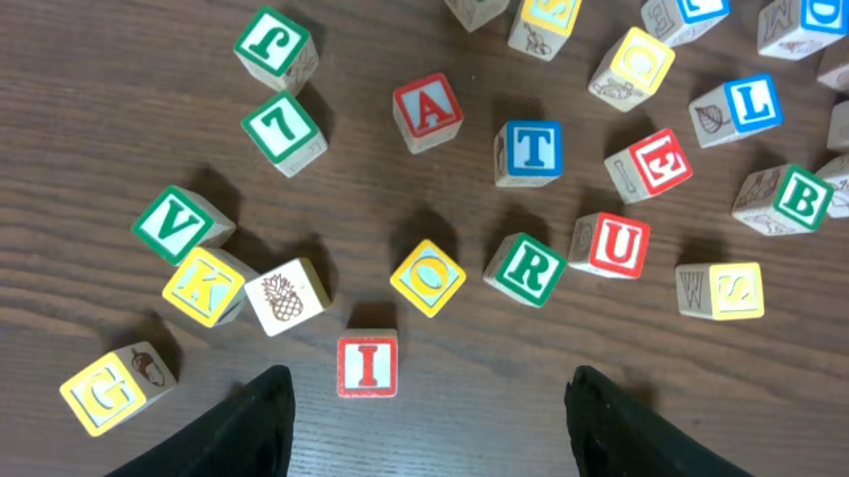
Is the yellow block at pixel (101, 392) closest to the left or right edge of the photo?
left
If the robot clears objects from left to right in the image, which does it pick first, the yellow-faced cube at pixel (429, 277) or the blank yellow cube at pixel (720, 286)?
the yellow-faced cube
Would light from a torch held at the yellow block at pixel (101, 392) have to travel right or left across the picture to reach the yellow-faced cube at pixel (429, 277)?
right
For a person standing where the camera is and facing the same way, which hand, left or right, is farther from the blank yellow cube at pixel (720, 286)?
left
